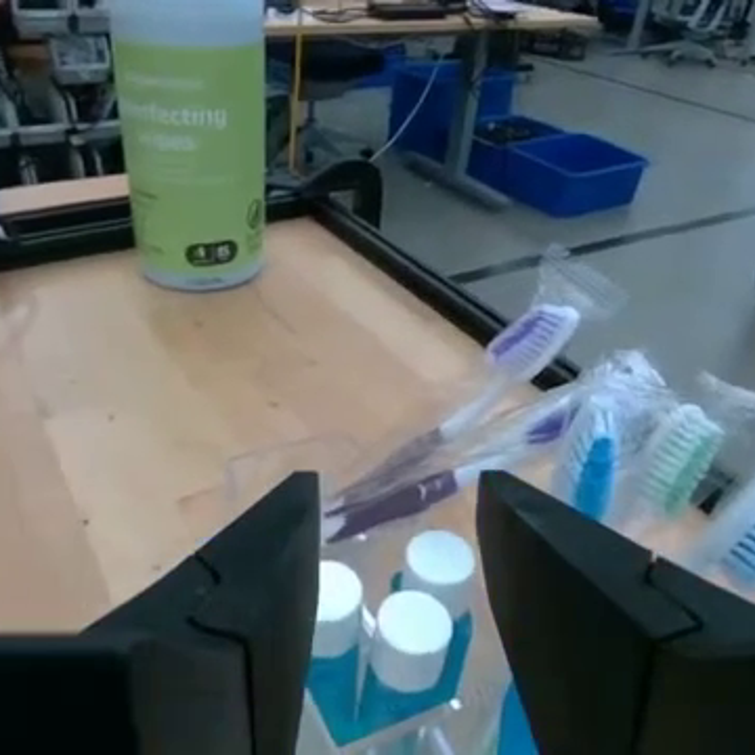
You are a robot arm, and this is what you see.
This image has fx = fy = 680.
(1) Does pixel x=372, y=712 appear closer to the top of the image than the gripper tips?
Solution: No.
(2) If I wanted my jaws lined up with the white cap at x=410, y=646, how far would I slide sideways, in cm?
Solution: 1.2cm right or so.
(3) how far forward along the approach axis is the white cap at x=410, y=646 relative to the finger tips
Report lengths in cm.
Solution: Around 5.8cm forward.
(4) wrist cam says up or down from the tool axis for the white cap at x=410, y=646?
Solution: Down, as the camera sees it.
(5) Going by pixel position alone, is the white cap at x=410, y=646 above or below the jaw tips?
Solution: The white cap at x=410, y=646 appears below the jaw tips in the image.
